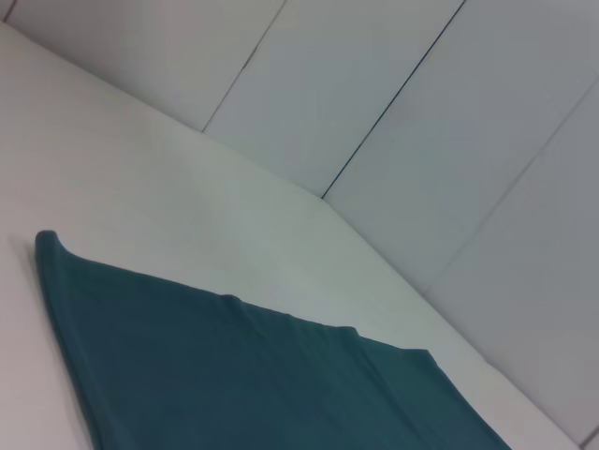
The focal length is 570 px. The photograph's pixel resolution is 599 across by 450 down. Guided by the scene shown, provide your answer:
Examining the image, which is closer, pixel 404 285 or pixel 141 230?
pixel 141 230

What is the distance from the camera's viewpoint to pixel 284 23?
3.710 feet

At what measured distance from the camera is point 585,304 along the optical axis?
948 mm

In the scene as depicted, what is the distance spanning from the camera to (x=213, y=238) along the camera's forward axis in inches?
25.69

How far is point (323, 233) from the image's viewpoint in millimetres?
1066

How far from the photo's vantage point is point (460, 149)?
1.205 metres

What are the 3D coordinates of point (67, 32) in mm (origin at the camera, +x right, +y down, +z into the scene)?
(-376, -327, 960)

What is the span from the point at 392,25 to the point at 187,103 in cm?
48.6

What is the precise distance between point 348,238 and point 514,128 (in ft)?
1.285

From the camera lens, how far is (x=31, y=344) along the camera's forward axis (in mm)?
309

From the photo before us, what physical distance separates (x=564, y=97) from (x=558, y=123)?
5.1 centimetres

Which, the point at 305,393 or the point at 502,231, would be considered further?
the point at 502,231

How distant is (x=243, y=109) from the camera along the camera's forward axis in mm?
1186

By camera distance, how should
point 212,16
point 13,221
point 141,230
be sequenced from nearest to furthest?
point 13,221 < point 141,230 < point 212,16

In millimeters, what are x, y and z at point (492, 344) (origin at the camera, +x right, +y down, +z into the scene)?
(358, 209, 1033)

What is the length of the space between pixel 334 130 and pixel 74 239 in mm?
958

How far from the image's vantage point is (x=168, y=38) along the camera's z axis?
1040 millimetres

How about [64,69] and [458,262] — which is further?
[458,262]

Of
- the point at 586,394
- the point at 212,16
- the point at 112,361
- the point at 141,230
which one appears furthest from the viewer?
the point at 212,16

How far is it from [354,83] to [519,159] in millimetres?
399

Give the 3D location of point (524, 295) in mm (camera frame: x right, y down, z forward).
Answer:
(411, 120, 1022)

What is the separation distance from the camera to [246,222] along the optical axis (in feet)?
2.631

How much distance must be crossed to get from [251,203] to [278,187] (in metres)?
0.285
